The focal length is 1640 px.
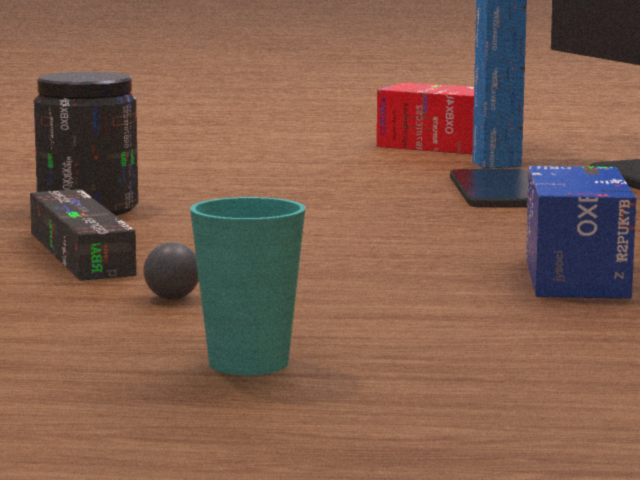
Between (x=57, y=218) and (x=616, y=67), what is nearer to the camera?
(x=57, y=218)

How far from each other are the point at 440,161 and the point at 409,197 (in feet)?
0.689

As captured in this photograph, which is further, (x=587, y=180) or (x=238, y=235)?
(x=587, y=180)

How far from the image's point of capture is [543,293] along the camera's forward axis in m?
1.151

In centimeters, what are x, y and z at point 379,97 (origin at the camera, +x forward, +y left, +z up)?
(180.4, -6.6, 15.7)

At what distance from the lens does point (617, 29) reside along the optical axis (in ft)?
5.635

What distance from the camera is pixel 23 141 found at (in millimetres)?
1848

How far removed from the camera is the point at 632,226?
1137 mm

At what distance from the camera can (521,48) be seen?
1.662 metres

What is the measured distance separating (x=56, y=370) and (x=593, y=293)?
39.3cm

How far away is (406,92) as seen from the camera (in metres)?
1.788

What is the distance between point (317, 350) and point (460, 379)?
0.339 feet

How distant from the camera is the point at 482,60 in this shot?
166.8cm

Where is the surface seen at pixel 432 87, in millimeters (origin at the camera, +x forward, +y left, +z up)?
(1823, -125, 170)

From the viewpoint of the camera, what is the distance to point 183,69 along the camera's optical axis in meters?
2.582

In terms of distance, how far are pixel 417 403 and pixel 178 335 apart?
202 mm

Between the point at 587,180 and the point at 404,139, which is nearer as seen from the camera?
the point at 587,180
